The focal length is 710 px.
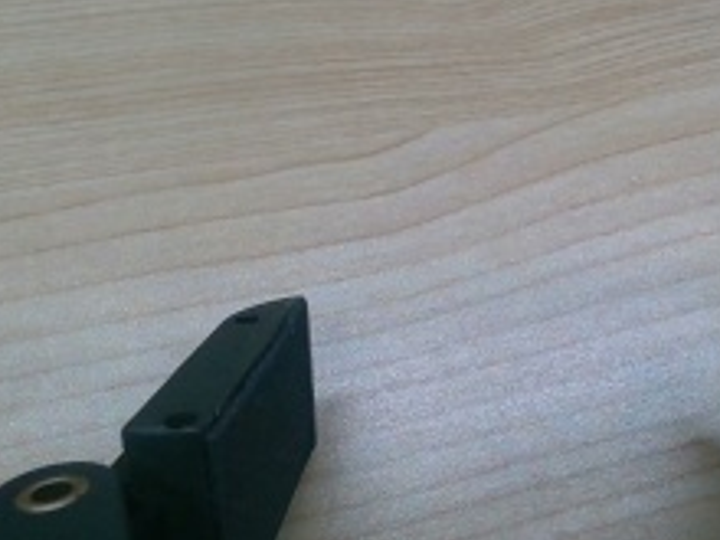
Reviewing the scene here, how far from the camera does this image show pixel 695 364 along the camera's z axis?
11.1cm

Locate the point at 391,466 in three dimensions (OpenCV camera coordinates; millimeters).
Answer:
(5, 30, 108)

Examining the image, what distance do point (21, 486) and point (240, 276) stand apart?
0.214ft

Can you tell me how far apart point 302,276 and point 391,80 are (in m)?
0.050

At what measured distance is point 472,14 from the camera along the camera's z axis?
0.160 metres

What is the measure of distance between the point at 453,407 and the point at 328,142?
0.060 meters

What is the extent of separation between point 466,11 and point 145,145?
0.245 feet

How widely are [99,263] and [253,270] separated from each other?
27mm

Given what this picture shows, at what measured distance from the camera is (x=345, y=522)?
10.4 centimetres

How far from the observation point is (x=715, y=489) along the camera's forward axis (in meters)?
0.101

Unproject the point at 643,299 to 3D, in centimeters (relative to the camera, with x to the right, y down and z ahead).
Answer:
(4.9, 0.5, 11.9)

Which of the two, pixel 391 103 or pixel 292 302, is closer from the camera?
pixel 292 302

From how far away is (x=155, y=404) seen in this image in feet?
0.231

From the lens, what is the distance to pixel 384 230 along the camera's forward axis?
131 millimetres

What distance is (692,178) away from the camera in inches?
5.17

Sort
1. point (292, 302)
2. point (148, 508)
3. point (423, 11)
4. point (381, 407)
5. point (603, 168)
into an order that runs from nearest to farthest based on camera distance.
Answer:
1. point (148, 508)
2. point (292, 302)
3. point (381, 407)
4. point (603, 168)
5. point (423, 11)

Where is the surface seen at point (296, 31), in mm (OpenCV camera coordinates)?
(-13, -52, 161)

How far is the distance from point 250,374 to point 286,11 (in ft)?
0.365

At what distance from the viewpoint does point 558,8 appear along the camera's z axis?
0.523 ft

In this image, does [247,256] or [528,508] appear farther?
[247,256]

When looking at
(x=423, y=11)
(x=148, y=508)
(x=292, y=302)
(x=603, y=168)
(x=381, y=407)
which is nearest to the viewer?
(x=148, y=508)

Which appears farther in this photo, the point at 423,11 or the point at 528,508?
the point at 423,11

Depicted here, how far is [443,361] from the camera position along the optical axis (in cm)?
11.6
